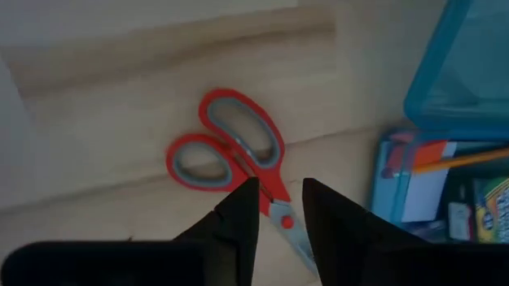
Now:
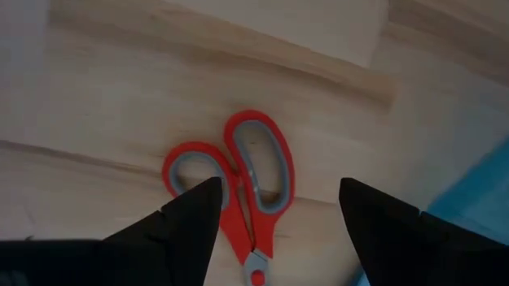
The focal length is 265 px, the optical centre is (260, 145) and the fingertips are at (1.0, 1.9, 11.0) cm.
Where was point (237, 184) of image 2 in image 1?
[232, 155]
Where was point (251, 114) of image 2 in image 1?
[215, 94]
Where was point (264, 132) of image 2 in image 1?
[234, 104]
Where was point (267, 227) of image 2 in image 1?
[274, 178]
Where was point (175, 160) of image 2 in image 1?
[174, 158]
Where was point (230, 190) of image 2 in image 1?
[228, 161]
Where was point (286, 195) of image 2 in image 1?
[277, 148]
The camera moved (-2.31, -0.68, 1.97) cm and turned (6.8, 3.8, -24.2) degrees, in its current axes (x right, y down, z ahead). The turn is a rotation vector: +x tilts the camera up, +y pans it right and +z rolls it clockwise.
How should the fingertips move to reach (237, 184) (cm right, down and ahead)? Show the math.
Same point in image 1: (232, 155)
Lens distortion: small
Corrected for the turn = (232, 155) rotated by (-6.8, -3.8, 24.2) degrees = (206, 170)
Parallax in x = 206 - 237 = -31 px
Pixels from centre = 206 - 260 = -54 px
Depth = (focal length × move right - pixels from centre × move ahead) / parallax = (265 × (-2.31) - (-54) × 1.97) / (-31) = (-612.15 - (-106.38)) / (-31) = -505.77 / (-31) = 16.3 cm
Right of the camera = (x - centre x) × depth / focal length = (237 - 260) × 16.3 / 265 = -1.4 cm
Down from the camera = (y - centre y) × depth / focal length = (184 - 145) × 16.3 / 265 = 2.4 cm
From the fingertips = (right, down, depth) - fingertips = (-1.4, 2.4, 16.3) - (1.0, 1.9, 11.0) = (-2.4, 0.5, 5.3) cm
Would the fingertips close on that exact spot? no
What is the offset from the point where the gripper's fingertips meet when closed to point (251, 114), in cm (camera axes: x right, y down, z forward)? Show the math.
Same point in image 1: (215, 94)
Lens distortion: small
Corrected for the turn = (215, 94) rotated by (-6.8, -3.8, 24.2) degrees = (217, 107)
Parallax in x = 217 - 251 = -34 px
Pixels from centre = 217 - 260 = -43 px
Depth = (focal length × move right - pixels from centre × move ahead) / parallax = (265 × (-2.31) - (-43) × 1.97) / (-34) = (-612.15 - (-84.71)) / (-34) = -527.44 / (-34) = 15.5 cm
Right of the camera = (x - centre x) × depth / focal length = (251 - 260) × 15.5 / 265 = -0.5 cm
Down from the camera = (y - centre y) × depth / focal length = (114 - 145) × 15.5 / 265 = -1.8 cm
From the fingertips = (right, down, depth) - fingertips = (-0.5, -1.8, 15.5) - (1.0, 1.9, 11.0) = (-1.5, -3.7, 4.5) cm
Would the fingertips close on that exact spot? no
